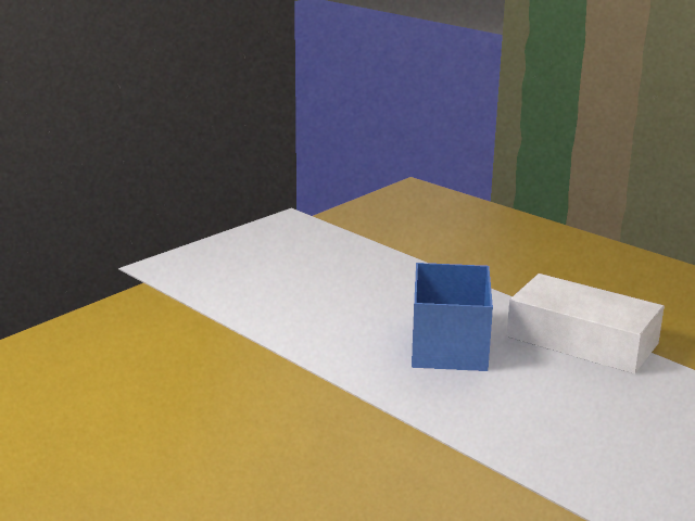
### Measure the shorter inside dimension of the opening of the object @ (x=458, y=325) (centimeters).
around 6 centimeters

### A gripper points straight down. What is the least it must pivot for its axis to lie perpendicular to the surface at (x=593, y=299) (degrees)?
around 0 degrees

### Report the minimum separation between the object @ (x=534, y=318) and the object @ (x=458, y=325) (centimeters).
around 2 centimeters

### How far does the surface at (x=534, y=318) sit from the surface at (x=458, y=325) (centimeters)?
around 9 centimeters

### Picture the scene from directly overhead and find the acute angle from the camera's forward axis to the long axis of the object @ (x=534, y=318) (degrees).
around 58 degrees

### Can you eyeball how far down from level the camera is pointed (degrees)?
around 25 degrees

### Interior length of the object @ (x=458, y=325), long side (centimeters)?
around 8 centimeters

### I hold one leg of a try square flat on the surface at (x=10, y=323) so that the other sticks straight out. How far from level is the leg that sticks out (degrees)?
around 0 degrees

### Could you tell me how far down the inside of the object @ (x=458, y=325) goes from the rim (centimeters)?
around 6 centimeters

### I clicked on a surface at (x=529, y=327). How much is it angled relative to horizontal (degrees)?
around 90 degrees

